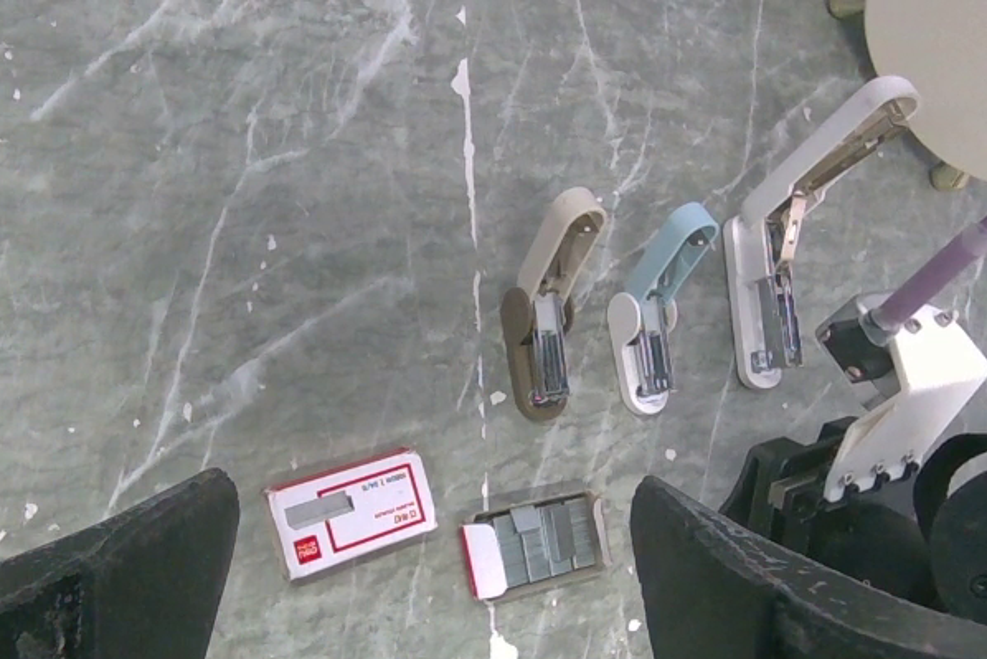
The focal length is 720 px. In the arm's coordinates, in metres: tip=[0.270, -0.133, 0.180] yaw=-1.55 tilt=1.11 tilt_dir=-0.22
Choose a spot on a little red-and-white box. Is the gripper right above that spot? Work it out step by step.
Little red-and-white box: at (357, 507)
Spot straight below the gripper: (275, 498)
Offset right in the picture ≈ 0.035 m
Offset up in the picture ≈ -0.004 m
Picture right, in the arm's axes = (cos(yaw), sin(yaw)) = (cos(-1.55), sin(-1.55)) = (0.021, -1.000)
Picture up, in the arm's axes = (-sin(yaw), cos(yaw)) = (1.000, 0.021)
Move = offset right * picture right + offset up * picture up = 0.035 * (0.021, -1.000) + (-0.004) * (1.000, 0.021) = (-0.003, -0.035) m
New position = tip + move = (0.270, -0.133) + (-0.003, -0.035) = (0.267, -0.168) m
Distance to move = sqrt((-0.003)^2 + (-0.035)^2) = 0.035 m
Lined up (within 0.02 m)? 0.035 >= 0.02, so no
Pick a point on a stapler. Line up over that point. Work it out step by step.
Stapler: at (644, 304)
Spot straight below the gripper: (275, 498)
Offset right in the picture ≈ 0.183 m
Offset up in the picture ≈ 0.104 m
Picture right, in the arm's axes = (cos(yaw), sin(yaw)) = (cos(-1.55), sin(-1.55)) = (0.021, -1.000)
Picture up, in the arm's axes = (-sin(yaw), cos(yaw)) = (1.000, 0.021)
Move = offset right * picture right + offset up * picture up = 0.183 * (0.021, -1.000) + 0.104 * (1.000, 0.021) = (0.108, -0.181) m
New position = tip + move = (0.270, -0.133) + (0.108, -0.181) = (0.378, -0.314) m
Distance to move = sqrt(0.108^2 + (-0.181)^2) = 0.211 m
Lined up to begin with (within 0.02 m)? 0.211 >= 0.02, so no
